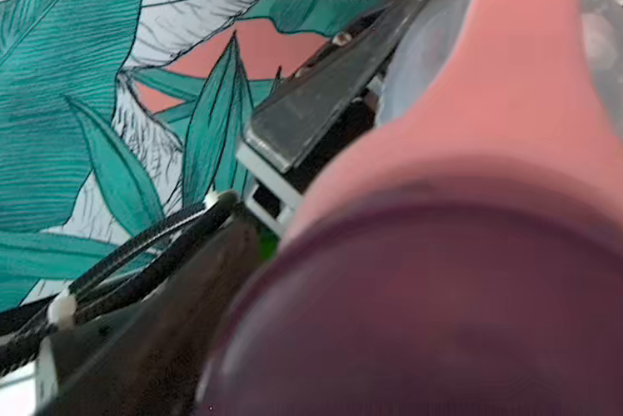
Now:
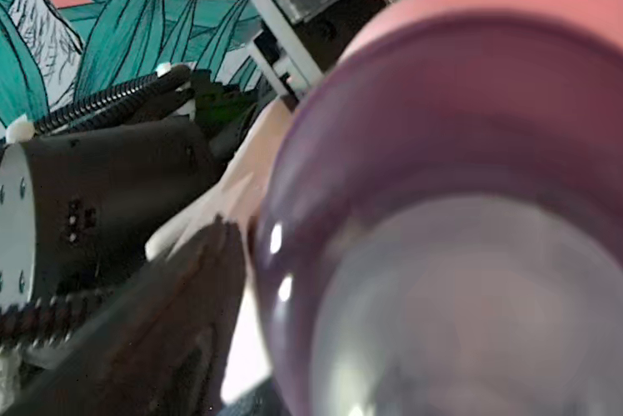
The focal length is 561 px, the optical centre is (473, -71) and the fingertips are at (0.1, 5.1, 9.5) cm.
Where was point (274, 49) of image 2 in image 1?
[273, 200]
